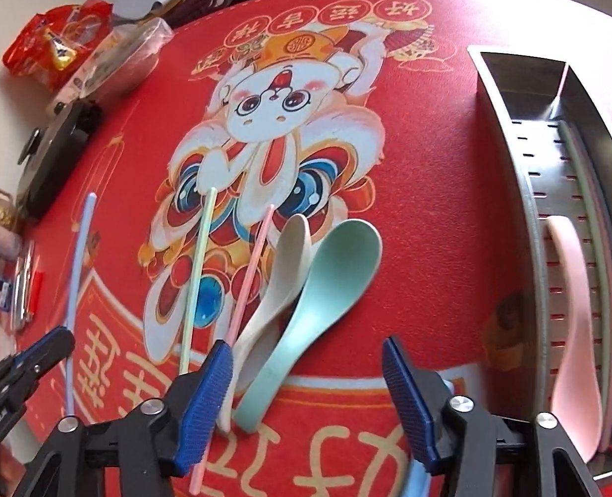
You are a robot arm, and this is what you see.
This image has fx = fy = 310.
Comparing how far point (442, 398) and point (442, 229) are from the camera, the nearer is point (442, 398).
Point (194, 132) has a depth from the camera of 29.6 cm.
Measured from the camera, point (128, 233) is 28.0 cm away.
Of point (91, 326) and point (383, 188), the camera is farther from point (91, 326).
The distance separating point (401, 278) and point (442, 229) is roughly 4.0 cm.
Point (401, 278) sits 17.3 cm from the camera.
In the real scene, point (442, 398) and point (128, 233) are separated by 31.0 cm, point to point.
